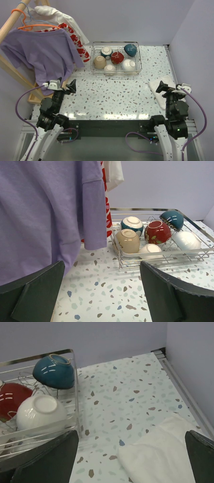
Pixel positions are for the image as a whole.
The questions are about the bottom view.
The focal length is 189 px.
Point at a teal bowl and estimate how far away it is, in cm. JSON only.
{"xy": [54, 372], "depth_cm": 52.0}
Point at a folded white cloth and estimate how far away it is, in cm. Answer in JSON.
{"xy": [166, 466], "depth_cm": 40.2}
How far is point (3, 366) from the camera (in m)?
0.591
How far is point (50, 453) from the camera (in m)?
0.103
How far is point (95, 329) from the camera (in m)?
0.657
